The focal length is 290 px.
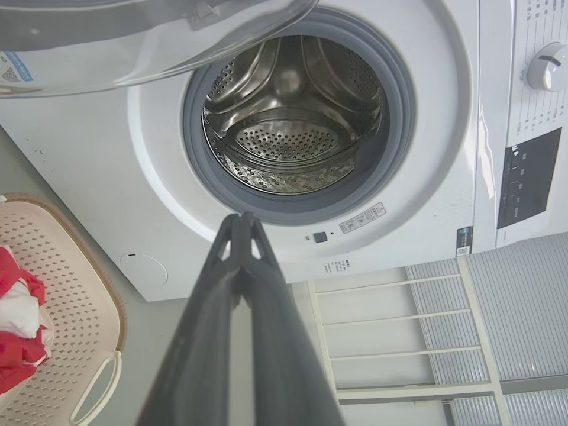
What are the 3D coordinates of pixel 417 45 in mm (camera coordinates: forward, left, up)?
(380, -167, 211)

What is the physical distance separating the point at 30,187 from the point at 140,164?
233mm

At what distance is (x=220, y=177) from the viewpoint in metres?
0.516

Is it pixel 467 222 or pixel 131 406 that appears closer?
pixel 467 222

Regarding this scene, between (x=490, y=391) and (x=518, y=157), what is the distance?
167.8 centimetres

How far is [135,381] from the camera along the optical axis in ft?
2.153

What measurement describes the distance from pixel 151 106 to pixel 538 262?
2.097 meters

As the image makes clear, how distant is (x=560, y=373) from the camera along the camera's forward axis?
1.603 metres

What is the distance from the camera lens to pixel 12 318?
33.5 centimetres

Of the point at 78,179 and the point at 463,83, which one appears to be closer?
the point at 463,83

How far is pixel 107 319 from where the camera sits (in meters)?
0.466

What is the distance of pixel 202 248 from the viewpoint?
579 millimetres

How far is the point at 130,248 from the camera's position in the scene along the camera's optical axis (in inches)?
23.27

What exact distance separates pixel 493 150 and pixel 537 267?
1.710 metres

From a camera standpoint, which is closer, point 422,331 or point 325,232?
point 325,232

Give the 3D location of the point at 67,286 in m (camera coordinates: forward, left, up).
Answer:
(0.451, 0.365, -0.126)

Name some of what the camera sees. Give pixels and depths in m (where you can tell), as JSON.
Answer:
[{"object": "white rack", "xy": [390, 332], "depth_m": 1.844}, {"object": "door", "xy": [77, 47]}]

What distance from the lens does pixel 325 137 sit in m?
0.832
